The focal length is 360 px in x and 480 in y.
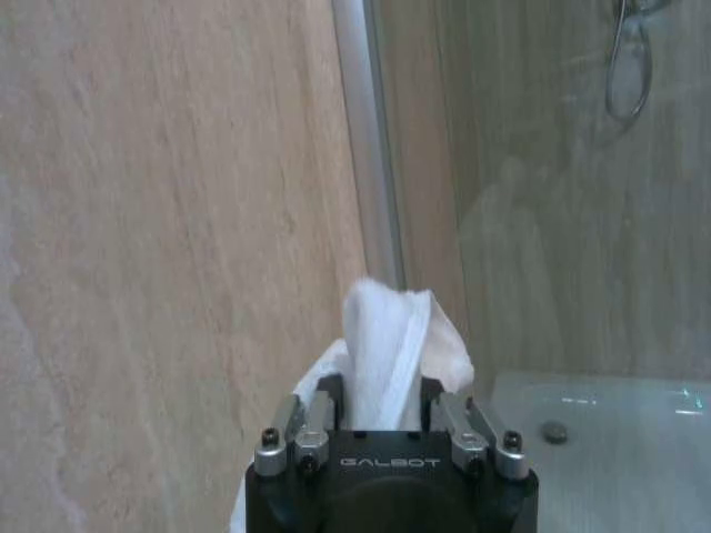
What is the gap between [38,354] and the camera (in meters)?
0.193

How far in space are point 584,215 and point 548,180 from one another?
0.447 feet

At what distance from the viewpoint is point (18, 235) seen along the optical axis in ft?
0.615

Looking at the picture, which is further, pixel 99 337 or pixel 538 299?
pixel 538 299

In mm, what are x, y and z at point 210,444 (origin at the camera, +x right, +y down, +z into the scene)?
(-119, 103, 281)

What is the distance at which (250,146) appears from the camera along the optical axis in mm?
326

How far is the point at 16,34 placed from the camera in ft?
0.621

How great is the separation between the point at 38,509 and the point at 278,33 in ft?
1.090

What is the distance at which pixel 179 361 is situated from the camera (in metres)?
0.262

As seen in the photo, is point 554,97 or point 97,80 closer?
point 97,80

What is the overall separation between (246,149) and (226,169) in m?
0.027

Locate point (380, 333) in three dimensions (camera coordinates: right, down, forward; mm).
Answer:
(8, 23, 172)

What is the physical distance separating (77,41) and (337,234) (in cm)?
27.5

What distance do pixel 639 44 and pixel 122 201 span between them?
111.9cm

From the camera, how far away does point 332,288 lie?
429 millimetres

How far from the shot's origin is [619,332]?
3.184 feet

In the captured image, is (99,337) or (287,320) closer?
(99,337)

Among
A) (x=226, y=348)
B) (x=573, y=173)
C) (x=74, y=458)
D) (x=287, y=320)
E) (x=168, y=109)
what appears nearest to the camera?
(x=74, y=458)

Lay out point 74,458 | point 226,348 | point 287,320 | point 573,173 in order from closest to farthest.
point 74,458 → point 226,348 → point 287,320 → point 573,173

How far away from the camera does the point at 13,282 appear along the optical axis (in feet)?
0.609

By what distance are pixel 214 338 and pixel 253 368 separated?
4.6cm

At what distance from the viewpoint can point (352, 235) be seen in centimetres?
47.0

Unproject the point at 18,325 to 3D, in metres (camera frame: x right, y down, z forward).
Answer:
(-0.180, 0.022, 0.187)
